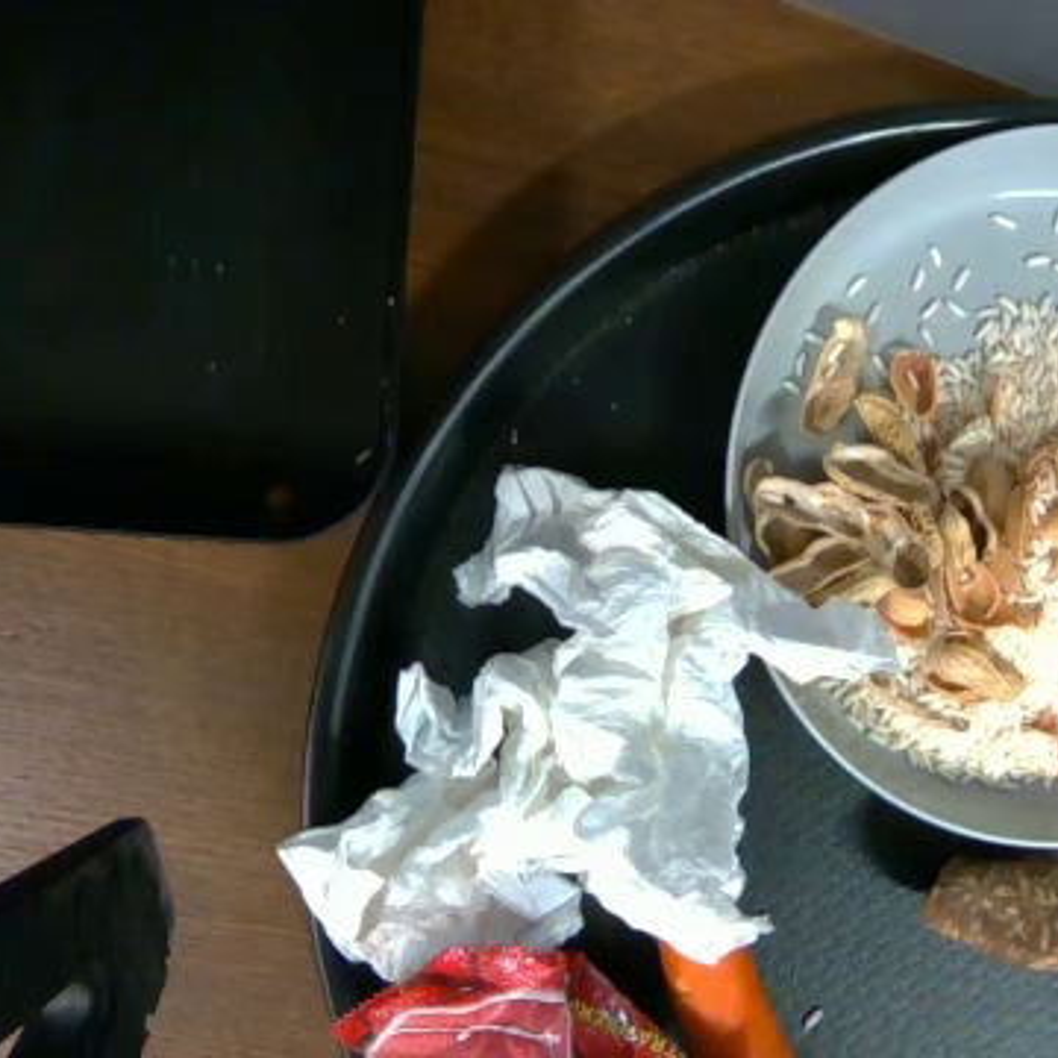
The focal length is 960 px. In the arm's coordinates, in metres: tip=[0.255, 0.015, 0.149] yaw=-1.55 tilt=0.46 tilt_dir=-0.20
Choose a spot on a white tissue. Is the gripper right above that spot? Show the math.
White tissue: at (571, 789)
Going straight down, the gripper lands at: (574, 675)
Error right in the picture ~ -0.001 m
Error up in the picture ~ -0.026 m
Picture right, in the arm's axes = (cos(yaw), sin(yaw)) = (cos(-1.55), sin(-1.55)) = (0.021, -1.000)
Picture up, in the arm's axes = (-sin(yaw), cos(yaw)) = (1.000, 0.021)
Move = error right * picture right + error up * picture up = -0.001 * (0.021, -1.000) + (-0.026) * (1.000, 0.021) = (-0.026, 0.000) m
Goal = tip + move = (0.255, 0.015) + (-0.026, 0.000) = (0.229, 0.015) m
Length of the move = sqrt((-0.026)**2 + 0.000**2) = 0.026 m
Lined up (within 0.02 m)? 0.026 >= 0.02, so no
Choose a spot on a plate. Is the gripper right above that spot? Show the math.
Plate: at (965, 236)
Going straight down, the gripper lands at: (574, 675)
Error right in the picture ~ 0.105 m
Error up in the picture ~ 0.113 m
Picture right, in the arm's axes = (cos(yaw), sin(yaw)) = (cos(-1.55), sin(-1.55)) = (0.021, -1.000)
Picture up, in the arm's axes = (-sin(yaw), cos(yaw)) = (1.000, 0.021)
Move = error right * picture right + error up * picture up = 0.105 * (0.021, -1.000) + 0.113 * (1.000, 0.021) = (0.115, -0.103) m
Goal = tip + move = (0.255, 0.015) + (0.115, -0.103) = (0.370, -0.088) m
Length of the move = sqrt(0.115**2 + (-0.103)**2) = 0.154 m
Lined up (within 0.02 m)? 0.154 >= 0.02, so no
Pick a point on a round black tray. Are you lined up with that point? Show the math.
Round black tray: at (598, 386)
Going straight down, the gripper lands at: (574, 675)
Error right in the picture ~ 0.007 m
Error up in the picture ~ 0.071 m
Picture right, in the arm's axes = (cos(yaw), sin(yaw)) = (cos(-1.55), sin(-1.55)) = (0.021, -1.000)
Picture up, in the arm's axes = (-sin(yaw), cos(yaw)) = (1.000, 0.021)
Move = error right * picture right + error up * picture up = 0.007 * (0.021, -1.000) + 0.071 * (1.000, 0.021) = (0.071, -0.006) m
Goal = tip + move = (0.255, 0.015) + (0.071, -0.006) = (0.326, 0.009) m
Length of the move = sqrt(0.071**2 + (-0.006)**2) = 0.071 m
Lined up (within 0.02 m)? 0.071 >= 0.02, so no
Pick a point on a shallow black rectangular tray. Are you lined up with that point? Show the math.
Shallow black rectangular tray: at (51, 204)
Going straight down, the gripper lands at: (574, 675)
Error right in the picture ~ -0.131 m
Error up in the picture ~ 0.113 m
Picture right, in the arm's axes = (cos(yaw), sin(yaw)) = (cos(-1.55), sin(-1.55)) = (0.021, -1.000)
Picture up, in the arm's axes = (-sin(yaw), cos(yaw)) = (1.000, 0.021)
Move = error right * picture right + error up * picture up = -0.131 * (0.021, -1.000) + 0.113 * (1.000, 0.021) = (0.110, 0.133) m
Goal = tip + move = (0.255, 0.015) + (0.110, 0.133) = (0.365, 0.148) m
Length of the move = sqrt(0.110**2 + 0.133**2) = 0.173 m
Lined up (within 0.02 m)? 0.173 >= 0.02, so no
